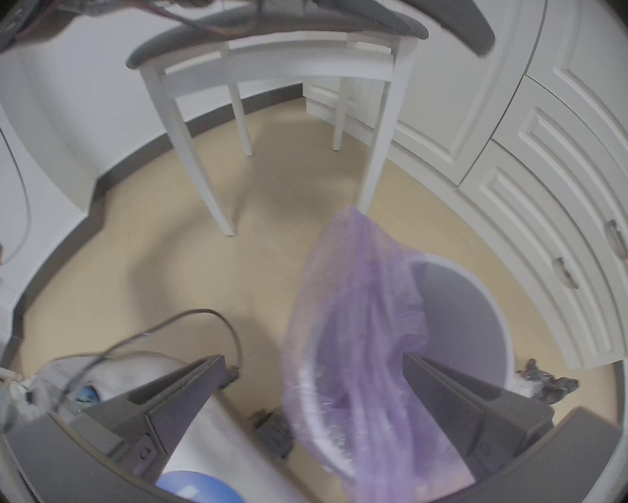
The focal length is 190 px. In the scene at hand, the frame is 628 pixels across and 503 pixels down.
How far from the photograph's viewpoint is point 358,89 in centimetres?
56.1

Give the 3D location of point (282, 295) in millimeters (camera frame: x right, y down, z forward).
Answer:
(-70, 96, 414)

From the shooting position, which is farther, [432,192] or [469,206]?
[432,192]

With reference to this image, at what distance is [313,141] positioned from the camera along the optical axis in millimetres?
717

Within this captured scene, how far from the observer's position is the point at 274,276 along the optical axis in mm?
435

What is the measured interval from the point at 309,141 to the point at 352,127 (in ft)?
0.604

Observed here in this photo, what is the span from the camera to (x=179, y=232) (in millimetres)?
498

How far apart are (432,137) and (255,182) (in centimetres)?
56.4

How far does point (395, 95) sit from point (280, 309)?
432 millimetres

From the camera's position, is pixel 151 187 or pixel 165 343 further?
pixel 151 187

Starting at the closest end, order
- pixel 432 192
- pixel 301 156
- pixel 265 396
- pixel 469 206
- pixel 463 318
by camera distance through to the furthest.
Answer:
pixel 463 318, pixel 265 396, pixel 469 206, pixel 432 192, pixel 301 156

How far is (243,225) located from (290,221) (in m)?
0.130

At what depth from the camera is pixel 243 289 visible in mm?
417

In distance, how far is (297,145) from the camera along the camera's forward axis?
70.1 centimetres

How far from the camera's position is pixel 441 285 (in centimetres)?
20.0

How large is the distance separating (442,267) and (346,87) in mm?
589

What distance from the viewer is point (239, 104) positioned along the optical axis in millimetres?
497

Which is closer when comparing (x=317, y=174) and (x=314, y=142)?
(x=317, y=174)

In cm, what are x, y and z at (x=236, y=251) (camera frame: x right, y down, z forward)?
(-19.6, -0.1, 46.6)

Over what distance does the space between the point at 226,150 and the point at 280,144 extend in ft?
0.745

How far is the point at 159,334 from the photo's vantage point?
357mm

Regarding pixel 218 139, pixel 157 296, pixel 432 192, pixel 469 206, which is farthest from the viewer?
pixel 218 139

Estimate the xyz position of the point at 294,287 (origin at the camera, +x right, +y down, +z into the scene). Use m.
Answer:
(-0.043, 0.081, 0.425)
